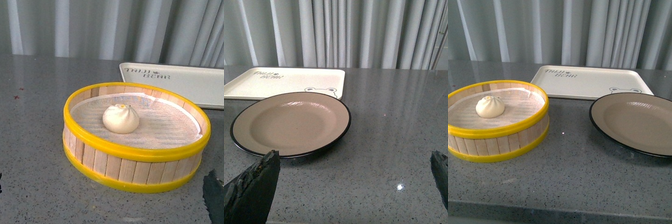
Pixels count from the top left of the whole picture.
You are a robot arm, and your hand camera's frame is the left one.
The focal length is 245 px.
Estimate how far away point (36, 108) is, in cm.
49.9
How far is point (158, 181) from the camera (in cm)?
30.8
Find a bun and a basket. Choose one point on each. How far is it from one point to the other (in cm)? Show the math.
Bun: pixel (121, 119), depth ≈ 36.8 cm
Basket: pixel (136, 165), depth ≈ 29.4 cm
Offset across the image ≈ 6.0 cm
Depth offset = 36.8 - 29.4 = 7.4 cm
Straight-line distance = √(offset across the image² + depth offset²) = √(6.0² + 7.4²) = 9.5 cm
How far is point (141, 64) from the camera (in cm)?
78.0
